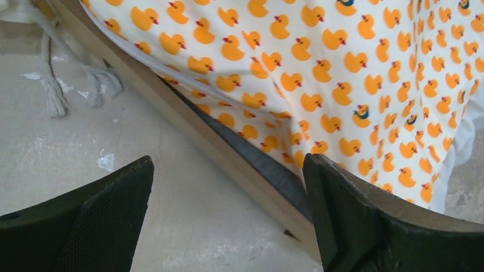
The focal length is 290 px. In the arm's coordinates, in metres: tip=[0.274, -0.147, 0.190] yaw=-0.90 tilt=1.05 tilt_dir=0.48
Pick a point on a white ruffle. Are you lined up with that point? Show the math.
White ruffle: at (480, 117)
Where the gripper would land, going straight down: (186, 160)
Gap right in the picture ≈ 0.303 m
Gap up in the picture ≈ 0.048 m
Picture right, in the arm's axes = (cos(yaw), sin(yaw)) = (cos(-0.90), sin(-0.90)) = (0.622, -0.783)
Picture up, in the arm's axes = (-sin(yaw), cos(yaw)) = (0.783, 0.622)
Move = gap right * picture right + gap up * picture up = 0.303 * (0.622, -0.783) + 0.048 * (0.783, 0.622) = (0.226, -0.207) m
Target = tip + move = (0.274, -0.147) + (0.226, -0.207) = (0.500, -0.354) m
Distance to move = sqrt(0.226^2 + (-0.207)^2) = 0.306 m
Lined up (within 0.02 m)? 0.306 >= 0.02, so no
